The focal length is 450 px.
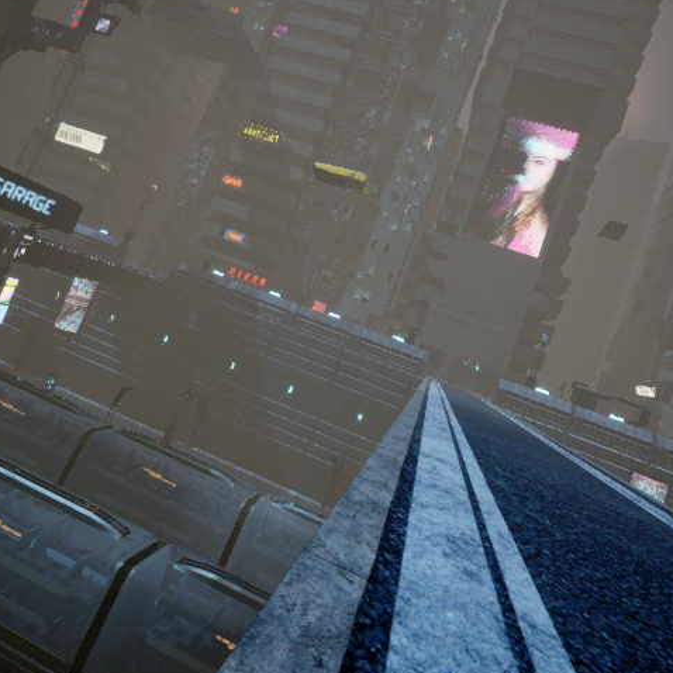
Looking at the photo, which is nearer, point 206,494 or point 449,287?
point 206,494

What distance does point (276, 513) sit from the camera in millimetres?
32433

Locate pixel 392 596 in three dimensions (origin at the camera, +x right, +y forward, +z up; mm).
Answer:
(232, 1891, -1033)

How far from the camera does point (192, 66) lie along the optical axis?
6322 cm

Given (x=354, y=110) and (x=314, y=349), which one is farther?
(x=354, y=110)

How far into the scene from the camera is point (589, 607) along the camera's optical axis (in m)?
2.38

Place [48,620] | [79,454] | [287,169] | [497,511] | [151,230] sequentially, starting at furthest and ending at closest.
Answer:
1. [151,230]
2. [287,169]
3. [79,454]
4. [48,620]
5. [497,511]

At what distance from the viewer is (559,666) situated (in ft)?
5.72

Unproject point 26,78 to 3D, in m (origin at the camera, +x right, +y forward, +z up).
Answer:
(-48.47, 71.32, 40.80)

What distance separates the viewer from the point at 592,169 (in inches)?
1865

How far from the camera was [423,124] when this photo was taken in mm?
49822

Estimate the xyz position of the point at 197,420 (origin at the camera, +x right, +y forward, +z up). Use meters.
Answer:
(-11.21, 38.61, -6.68)

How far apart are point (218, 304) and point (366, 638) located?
130 ft

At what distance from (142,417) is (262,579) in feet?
82.6

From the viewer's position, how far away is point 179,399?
39917 millimetres

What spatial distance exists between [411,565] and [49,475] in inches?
992

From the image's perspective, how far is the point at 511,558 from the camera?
106 inches

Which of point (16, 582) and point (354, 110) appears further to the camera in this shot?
point (354, 110)

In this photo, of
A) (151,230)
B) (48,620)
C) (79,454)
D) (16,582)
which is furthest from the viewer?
(151,230)

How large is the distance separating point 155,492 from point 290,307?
2001cm

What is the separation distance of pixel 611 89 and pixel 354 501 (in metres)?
62.1

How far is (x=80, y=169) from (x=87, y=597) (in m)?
57.4

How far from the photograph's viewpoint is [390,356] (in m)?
36.7
